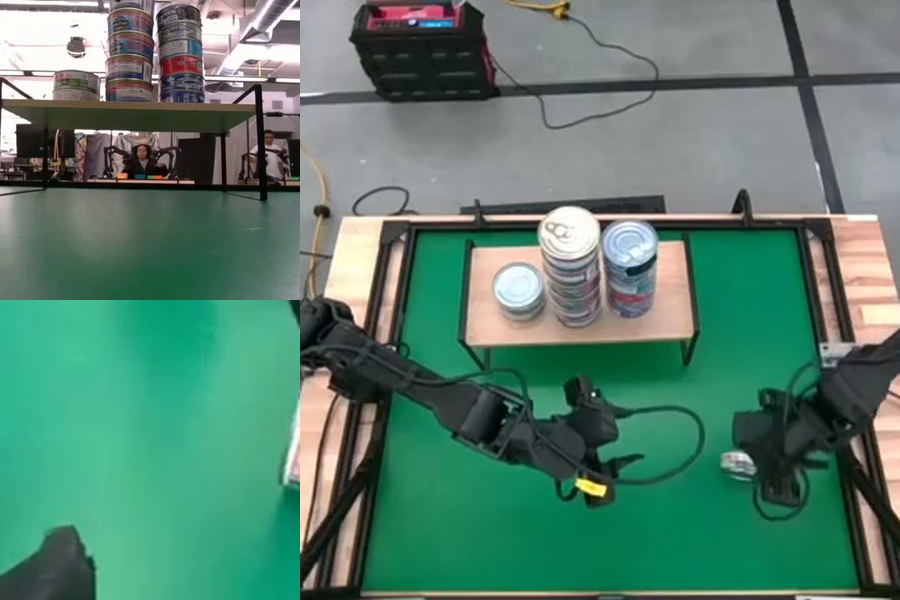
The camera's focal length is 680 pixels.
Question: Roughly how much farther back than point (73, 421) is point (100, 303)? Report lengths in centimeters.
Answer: About 7.0 cm

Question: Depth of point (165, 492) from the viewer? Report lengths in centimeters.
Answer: About 39.2 cm

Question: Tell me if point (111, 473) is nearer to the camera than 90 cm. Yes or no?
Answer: Yes

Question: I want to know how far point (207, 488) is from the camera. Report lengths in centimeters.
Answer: About 39.2 cm

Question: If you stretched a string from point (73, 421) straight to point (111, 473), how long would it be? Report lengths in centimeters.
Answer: About 4.8 cm

